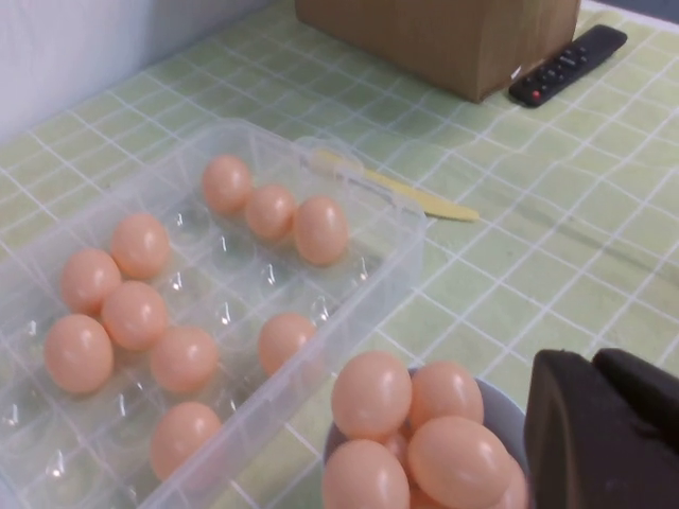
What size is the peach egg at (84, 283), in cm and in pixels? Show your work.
Actual size ≈ 4.5 cm
Edge pixels: (68, 305), (107, 254)
Apparent size = sqrt((107 - 68)^2 + (305 - 254)^2) = 64 px
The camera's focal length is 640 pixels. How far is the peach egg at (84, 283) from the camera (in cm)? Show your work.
Depth = focal length * actual size / apparent size = 640 * 4.5 / 64 = 45.0 cm
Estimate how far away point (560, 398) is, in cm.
9.6
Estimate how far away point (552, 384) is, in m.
0.103
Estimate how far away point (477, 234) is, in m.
0.516
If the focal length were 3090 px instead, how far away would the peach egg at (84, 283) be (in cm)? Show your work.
Depth = focal length * actual size / apparent size = 3090 * 4.5 / 64 = 217.3 cm
